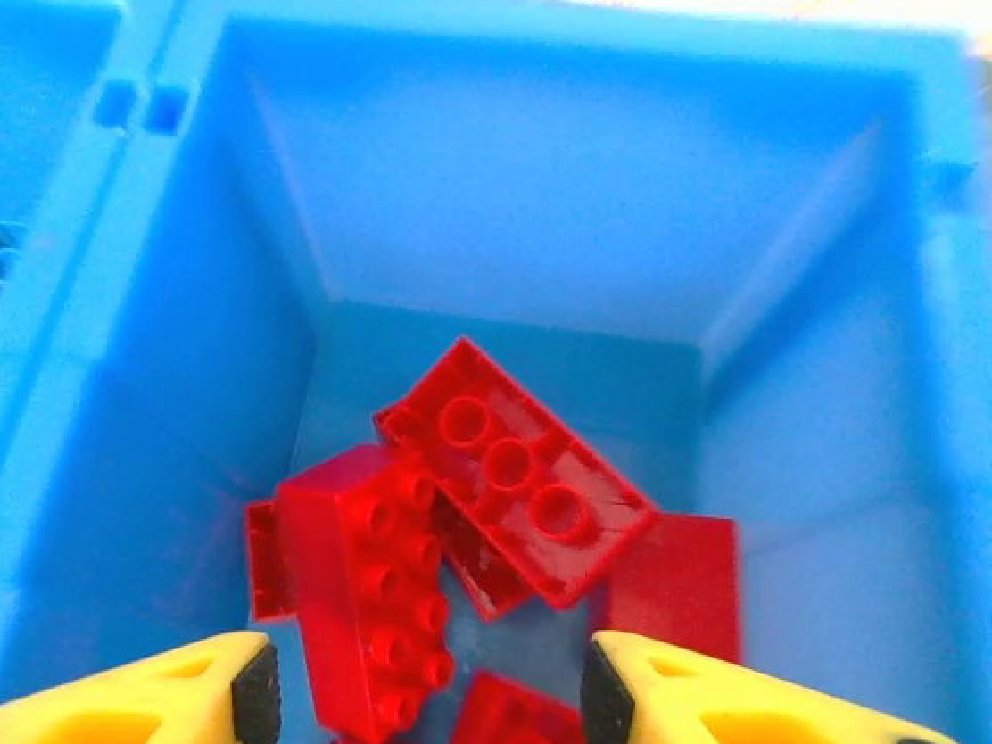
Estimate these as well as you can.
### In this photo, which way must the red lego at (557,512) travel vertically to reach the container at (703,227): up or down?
up

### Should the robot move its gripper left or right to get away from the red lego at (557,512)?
left

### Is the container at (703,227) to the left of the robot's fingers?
No

